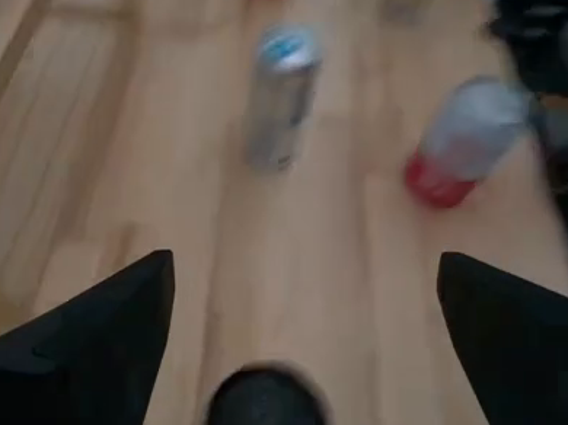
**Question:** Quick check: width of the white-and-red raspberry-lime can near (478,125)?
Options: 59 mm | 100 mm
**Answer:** 59 mm

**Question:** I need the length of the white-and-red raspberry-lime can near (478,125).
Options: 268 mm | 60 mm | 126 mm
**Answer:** 126 mm

